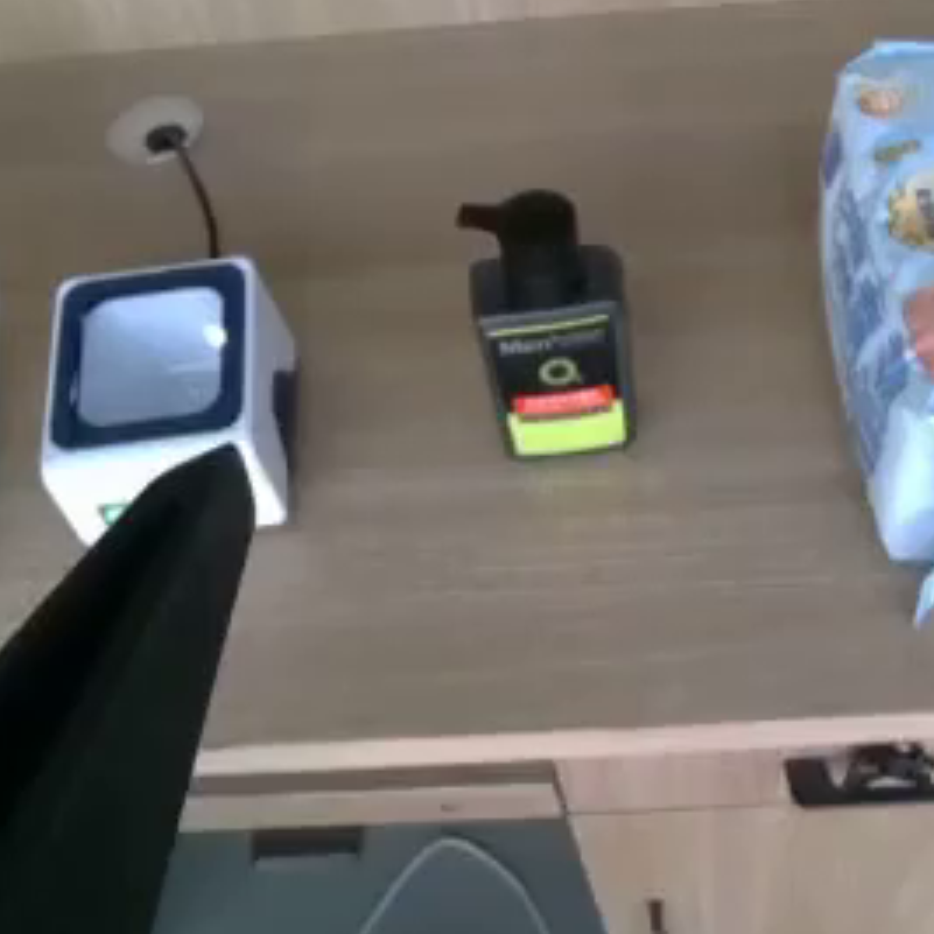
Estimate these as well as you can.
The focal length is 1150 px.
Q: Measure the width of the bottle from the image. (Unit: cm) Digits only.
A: 5.9
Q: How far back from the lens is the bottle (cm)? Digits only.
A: 45.0
